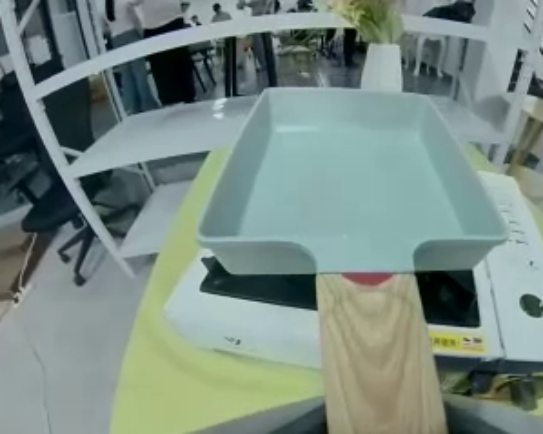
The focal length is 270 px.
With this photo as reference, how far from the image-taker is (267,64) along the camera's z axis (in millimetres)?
2753

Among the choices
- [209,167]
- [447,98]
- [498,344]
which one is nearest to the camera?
[498,344]

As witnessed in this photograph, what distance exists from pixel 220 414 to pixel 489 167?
0.595 metres

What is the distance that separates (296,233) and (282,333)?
0.237 ft

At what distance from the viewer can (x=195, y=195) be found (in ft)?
1.648

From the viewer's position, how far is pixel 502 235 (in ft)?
0.344

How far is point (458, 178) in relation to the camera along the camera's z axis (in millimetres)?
147

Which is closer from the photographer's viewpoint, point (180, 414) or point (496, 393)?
point (496, 393)

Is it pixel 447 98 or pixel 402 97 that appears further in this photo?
pixel 447 98

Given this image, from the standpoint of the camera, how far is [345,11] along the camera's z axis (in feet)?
1.025

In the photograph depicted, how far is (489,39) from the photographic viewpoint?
0.710 meters

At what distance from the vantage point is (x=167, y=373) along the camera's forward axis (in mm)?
251

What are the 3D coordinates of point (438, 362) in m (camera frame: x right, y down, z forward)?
(0.099, 0.091, 0.133)

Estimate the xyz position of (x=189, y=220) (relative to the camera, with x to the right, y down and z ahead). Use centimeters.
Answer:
(-12.4, 0.4, 44.2)

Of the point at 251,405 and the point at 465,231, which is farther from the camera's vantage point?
the point at 251,405

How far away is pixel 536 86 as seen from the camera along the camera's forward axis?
2.719 meters

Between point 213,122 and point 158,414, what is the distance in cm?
121.1

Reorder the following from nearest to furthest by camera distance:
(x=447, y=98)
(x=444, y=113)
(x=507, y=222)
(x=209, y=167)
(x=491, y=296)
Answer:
(x=491, y=296) < (x=507, y=222) < (x=209, y=167) < (x=444, y=113) < (x=447, y=98)

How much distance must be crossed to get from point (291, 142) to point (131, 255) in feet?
4.828

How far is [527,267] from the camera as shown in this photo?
0.158 metres

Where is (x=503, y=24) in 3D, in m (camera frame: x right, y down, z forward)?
(1.042, -1.064, 0.943)

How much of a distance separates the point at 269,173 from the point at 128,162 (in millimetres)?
1130

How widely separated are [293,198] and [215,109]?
4.493ft
